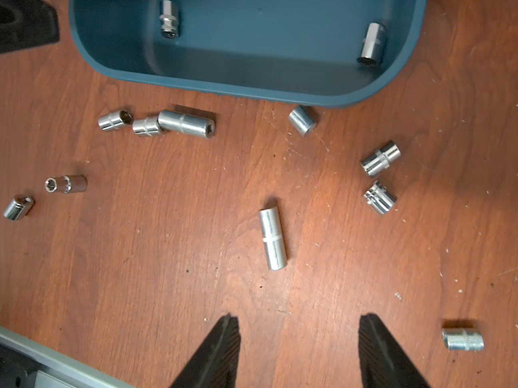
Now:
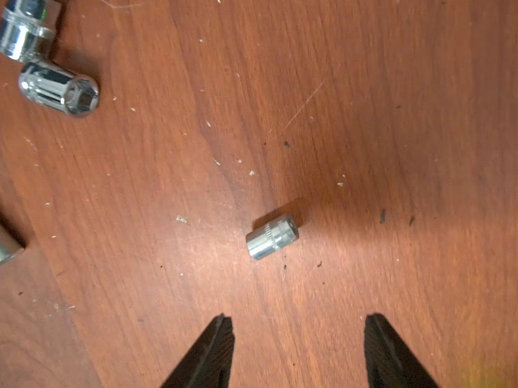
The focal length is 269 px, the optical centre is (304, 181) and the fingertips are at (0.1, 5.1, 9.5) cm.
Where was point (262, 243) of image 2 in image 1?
[460, 342]
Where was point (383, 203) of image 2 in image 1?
out of view
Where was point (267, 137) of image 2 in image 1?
[481, 275]
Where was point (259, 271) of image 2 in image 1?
[433, 355]
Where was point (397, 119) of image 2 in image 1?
out of view
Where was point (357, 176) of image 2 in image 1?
out of view
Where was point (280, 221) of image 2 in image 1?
[475, 333]
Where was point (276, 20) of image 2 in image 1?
out of view
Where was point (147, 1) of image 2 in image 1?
[444, 173]
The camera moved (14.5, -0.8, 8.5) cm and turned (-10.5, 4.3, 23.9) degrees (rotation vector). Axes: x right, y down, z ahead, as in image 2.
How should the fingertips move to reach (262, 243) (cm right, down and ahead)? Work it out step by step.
In image 1: (460, 342)
Lens distortion: small
With the camera's turn undone = (460, 342) rotated by (10.5, -4.3, -23.9) degrees = (462, 214)
Disparity in x = 462 − 262 = 200 px
Pixels from centre = 462 − 304 = 158 px
Depth = (focal length × move right − pixels from centre × move ahead) / disparity = (269 × 14.5 − 158 × 8.5) / 200 = (3900.5 − 1343) / 200 = 2557.5 / 200 = 12.8 cm
Right of the camera ≈ -2.0 cm
Down from the camera ≈ 2.8 cm
From the fingertips = (right, down, depth) − fingertips = (-2.0, 2.8, 12.8) − (0.1, 5.1, 9.5) = (-2.1, -2.3, 3.3) cm
Between the fingers? no
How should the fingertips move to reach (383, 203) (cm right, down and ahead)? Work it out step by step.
In image 1: out of view, so can't triangulate
Estimated depth ≈ 13.8 cm
Right of the camera = (x − centre x) × depth / focal length = (383 − 304) × 13.8 / 269 = 4.1 cm
Down from the camera = (y − centre y) × depth / focal length = (203 − 181) × 13.8 / 269 = 1.1 cm
From the fingertips = (right, down, depth) − fingertips = (4.1, 1.1, 13.8) − (0.1, 5.1, 9.5) = (4.0, -4.0, 4.3) cm
Between the fingers? no
